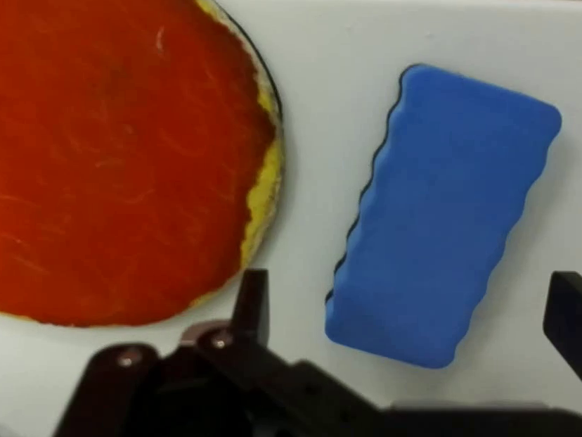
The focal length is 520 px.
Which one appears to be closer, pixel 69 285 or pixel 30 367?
pixel 69 285

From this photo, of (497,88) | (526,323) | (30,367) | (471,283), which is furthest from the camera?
(30,367)

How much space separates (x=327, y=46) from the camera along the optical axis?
0.584 ft

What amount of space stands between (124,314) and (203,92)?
0.098m

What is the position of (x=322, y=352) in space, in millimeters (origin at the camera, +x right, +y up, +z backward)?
(14, -59, -225)

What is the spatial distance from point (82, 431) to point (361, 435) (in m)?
0.047

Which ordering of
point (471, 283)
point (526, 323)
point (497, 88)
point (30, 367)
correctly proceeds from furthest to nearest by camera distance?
point (30, 367), point (526, 323), point (471, 283), point (497, 88)

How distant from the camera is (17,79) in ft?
0.575

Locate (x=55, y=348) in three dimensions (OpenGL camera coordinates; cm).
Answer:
(-10.5, -5.8, -23.4)

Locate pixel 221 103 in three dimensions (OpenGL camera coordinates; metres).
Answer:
(-0.024, 0.039, -0.179)

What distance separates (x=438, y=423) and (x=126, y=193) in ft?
0.467

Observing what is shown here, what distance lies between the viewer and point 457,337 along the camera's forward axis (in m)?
0.201

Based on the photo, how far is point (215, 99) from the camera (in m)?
0.178

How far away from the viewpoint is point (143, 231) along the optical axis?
0.198 meters

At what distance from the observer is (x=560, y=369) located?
221 millimetres

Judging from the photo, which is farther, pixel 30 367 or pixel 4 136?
pixel 30 367

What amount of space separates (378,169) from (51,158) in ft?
0.379

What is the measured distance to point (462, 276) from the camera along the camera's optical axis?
19.1cm

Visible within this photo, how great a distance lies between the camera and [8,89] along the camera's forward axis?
17.7 cm

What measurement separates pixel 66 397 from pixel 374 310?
0.499 feet

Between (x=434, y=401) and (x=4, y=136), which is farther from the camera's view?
(x=434, y=401)

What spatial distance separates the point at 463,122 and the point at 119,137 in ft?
0.388

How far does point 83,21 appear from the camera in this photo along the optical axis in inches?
6.57
